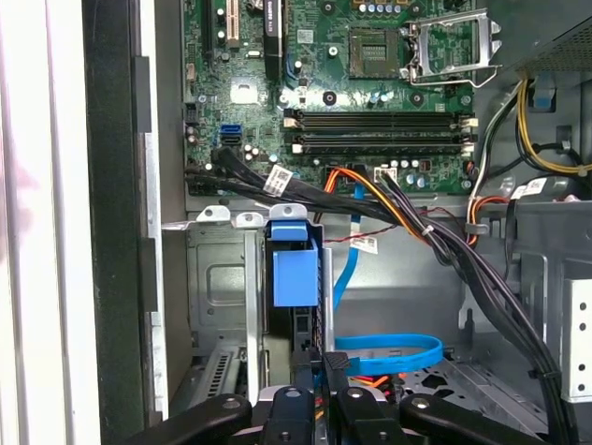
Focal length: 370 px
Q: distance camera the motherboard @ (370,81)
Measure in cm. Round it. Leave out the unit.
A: 32
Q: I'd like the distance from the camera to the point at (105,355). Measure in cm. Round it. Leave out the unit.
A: 15
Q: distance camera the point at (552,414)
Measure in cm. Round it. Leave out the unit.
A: 21
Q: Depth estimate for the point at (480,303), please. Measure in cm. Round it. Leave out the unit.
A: 23
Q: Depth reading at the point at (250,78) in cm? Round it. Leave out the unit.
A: 31
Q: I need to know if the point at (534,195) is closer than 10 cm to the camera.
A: no
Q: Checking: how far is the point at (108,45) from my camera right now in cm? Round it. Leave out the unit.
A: 15
